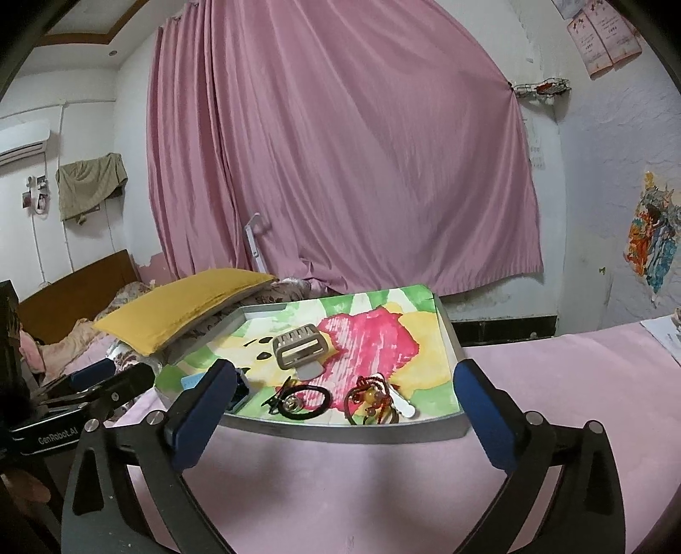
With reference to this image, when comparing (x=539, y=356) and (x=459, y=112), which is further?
(x=459, y=112)

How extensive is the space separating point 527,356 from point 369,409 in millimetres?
198

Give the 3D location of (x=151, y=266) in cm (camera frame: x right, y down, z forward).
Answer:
(-180.4, -19.1, 198.5)

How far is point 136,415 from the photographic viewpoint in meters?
0.239

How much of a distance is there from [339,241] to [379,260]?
23.0cm

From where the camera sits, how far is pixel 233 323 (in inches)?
17.19

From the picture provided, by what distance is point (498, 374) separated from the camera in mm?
236

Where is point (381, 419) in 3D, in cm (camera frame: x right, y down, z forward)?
(3.4, 11.7, 20.9)

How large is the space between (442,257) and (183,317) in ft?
3.743

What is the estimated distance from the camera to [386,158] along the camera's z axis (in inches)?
43.40

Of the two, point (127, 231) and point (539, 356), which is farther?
point (127, 231)

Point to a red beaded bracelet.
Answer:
[373,397]

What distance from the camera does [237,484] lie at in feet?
0.533

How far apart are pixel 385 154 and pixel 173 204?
4.945 feet

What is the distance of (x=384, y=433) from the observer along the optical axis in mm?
181

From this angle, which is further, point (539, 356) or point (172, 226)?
point (172, 226)

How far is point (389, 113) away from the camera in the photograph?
39.60 inches

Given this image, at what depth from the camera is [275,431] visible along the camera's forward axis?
20.7 cm
